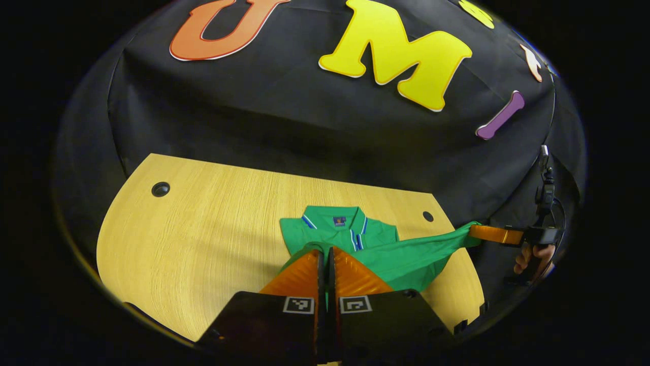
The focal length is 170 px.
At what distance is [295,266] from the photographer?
0.10 meters

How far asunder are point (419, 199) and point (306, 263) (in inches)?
24.73

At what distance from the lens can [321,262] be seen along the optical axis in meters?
0.11

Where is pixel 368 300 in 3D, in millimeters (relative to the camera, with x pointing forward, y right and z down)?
(58, 22, 64)

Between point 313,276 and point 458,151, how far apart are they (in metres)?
0.65

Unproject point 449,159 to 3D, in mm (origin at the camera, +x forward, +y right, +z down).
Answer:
(466, 472, -101)

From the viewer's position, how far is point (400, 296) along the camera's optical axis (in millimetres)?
55

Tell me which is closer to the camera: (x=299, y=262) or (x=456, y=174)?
(x=299, y=262)

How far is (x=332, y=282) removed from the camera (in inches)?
3.32

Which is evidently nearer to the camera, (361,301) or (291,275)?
(361,301)

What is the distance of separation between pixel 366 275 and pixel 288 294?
2.07 inches

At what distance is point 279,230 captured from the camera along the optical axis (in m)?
0.34

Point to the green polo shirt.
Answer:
[350, 239]

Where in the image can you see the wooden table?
[203,239]

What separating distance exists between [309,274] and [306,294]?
0.071 ft

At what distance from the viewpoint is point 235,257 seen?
255mm

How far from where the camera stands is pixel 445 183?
52.3 centimetres

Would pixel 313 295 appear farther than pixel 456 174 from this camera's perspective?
No

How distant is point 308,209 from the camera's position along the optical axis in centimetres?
38.6
